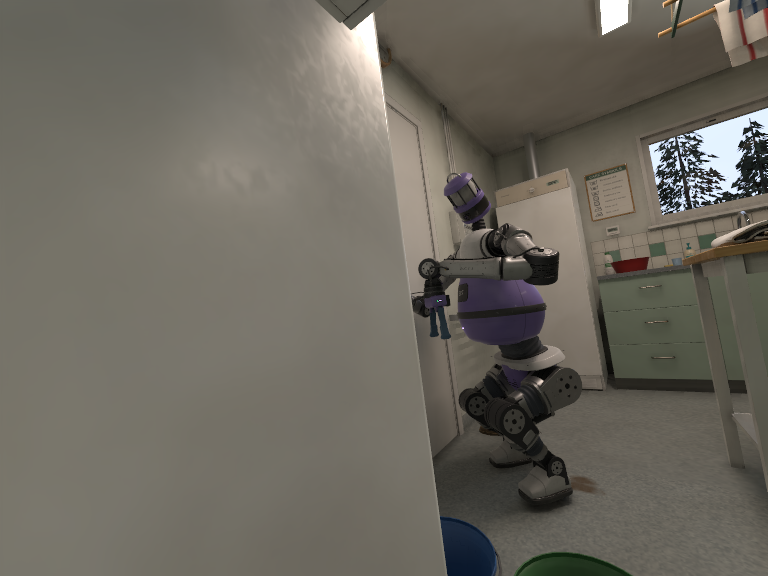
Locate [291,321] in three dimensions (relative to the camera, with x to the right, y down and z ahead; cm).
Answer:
(-10.7, 3.9, 37.1)

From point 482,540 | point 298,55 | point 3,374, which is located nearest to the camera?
point 3,374

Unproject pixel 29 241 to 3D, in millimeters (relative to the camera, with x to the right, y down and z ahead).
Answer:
(-235, -31, 213)

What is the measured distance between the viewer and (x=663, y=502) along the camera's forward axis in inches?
45.98

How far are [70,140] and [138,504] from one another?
274mm

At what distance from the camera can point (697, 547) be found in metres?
0.959

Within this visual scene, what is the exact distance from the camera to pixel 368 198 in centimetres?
52.7

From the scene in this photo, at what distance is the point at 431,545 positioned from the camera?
529 mm

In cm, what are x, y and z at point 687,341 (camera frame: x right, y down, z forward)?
(206.5, 36.4, 218.3)

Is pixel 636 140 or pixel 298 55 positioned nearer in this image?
pixel 298 55

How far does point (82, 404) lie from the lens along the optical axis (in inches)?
8.75

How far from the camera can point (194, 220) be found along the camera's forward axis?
30.0 cm

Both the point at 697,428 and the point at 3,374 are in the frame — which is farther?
the point at 697,428

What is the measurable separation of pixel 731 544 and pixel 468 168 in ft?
8.560

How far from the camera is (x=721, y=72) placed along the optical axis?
2474mm

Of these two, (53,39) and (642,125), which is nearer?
(53,39)

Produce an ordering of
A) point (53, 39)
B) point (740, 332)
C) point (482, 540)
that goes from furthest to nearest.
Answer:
point (740, 332)
point (482, 540)
point (53, 39)

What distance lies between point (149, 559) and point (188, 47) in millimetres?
449

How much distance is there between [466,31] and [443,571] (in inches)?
92.82

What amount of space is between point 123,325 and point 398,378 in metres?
0.374

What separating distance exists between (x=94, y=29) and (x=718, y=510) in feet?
6.166

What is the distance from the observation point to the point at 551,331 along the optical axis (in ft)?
8.677

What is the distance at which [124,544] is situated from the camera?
0.229 m
